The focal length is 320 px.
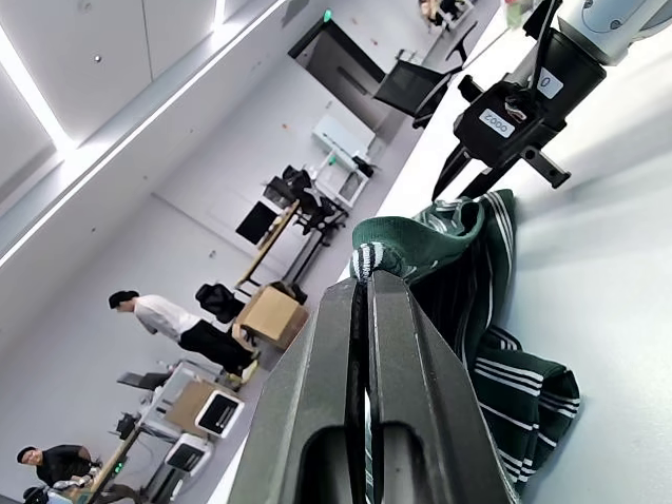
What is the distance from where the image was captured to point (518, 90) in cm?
23.3

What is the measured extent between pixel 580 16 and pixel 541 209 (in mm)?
140

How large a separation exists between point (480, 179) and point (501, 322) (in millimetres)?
135

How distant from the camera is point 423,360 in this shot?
0.06 meters

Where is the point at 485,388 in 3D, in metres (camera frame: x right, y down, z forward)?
(0.090, 0.083, 0.186)

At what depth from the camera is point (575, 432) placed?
0.15 m

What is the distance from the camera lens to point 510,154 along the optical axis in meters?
0.24

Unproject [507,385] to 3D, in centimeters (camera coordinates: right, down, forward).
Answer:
(9.8, 7.6, 17.6)

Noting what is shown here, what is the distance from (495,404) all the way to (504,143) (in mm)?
182

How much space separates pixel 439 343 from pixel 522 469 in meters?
0.14

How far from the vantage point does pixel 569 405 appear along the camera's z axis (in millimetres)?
157

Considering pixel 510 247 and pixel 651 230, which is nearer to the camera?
pixel 651 230

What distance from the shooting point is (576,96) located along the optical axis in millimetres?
224

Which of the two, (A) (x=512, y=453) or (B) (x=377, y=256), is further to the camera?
(A) (x=512, y=453)

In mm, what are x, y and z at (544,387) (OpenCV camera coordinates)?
(114, 74, 167)

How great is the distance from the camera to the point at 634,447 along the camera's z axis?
13.1cm

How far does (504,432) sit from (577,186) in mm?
214

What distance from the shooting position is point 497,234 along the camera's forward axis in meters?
0.27

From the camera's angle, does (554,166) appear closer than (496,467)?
No

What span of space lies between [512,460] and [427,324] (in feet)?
0.48

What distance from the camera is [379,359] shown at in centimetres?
5.9

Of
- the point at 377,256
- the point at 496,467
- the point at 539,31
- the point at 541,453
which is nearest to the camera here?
the point at 496,467

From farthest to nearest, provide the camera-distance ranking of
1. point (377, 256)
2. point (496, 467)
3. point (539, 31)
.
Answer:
1. point (539, 31)
2. point (377, 256)
3. point (496, 467)
